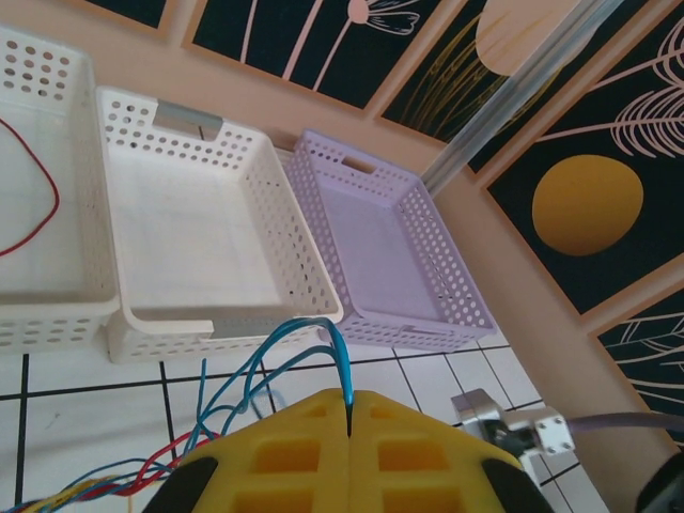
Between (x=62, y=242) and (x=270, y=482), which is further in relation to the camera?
(x=62, y=242)

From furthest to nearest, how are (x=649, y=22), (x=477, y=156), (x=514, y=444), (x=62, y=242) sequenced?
(x=477, y=156) → (x=649, y=22) → (x=62, y=242) → (x=514, y=444)

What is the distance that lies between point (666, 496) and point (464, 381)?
412mm

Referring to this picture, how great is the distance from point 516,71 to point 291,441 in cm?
89.4

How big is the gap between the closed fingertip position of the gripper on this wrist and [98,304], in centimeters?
26.4

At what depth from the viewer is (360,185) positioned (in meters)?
0.744

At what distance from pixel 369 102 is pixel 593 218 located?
434 millimetres

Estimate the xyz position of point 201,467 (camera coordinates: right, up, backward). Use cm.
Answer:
(-2.1, -3.1, -6.3)

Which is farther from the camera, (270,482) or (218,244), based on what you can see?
(218,244)

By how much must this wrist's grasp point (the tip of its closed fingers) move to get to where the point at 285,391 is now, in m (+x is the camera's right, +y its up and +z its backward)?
(-0.057, -0.102, -0.338)

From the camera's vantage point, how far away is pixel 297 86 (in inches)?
25.82

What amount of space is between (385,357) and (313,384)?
125mm

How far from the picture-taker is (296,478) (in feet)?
0.198

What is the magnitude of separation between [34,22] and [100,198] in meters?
0.271

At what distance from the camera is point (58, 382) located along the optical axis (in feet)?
1.061

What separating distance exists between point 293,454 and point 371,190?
710mm

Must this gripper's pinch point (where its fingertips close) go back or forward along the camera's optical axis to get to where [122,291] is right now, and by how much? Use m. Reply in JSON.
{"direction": "forward", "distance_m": 0.214}

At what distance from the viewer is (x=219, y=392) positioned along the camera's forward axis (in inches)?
15.25

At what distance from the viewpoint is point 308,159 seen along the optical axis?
1.970ft

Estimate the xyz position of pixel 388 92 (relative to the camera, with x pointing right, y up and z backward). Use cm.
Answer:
(8.4, 28.9, -73.2)

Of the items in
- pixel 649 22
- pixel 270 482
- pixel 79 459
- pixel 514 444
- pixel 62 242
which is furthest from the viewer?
pixel 649 22

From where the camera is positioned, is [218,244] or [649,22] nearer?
[218,244]

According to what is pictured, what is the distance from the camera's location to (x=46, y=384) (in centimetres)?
31.8

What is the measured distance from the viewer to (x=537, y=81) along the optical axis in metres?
0.791

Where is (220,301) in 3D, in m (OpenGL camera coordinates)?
(-0.128, -0.046, -0.453)

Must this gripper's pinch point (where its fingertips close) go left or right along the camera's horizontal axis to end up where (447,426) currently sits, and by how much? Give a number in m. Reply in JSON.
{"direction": "right", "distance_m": 0.017}

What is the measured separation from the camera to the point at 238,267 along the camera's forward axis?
0.497 metres
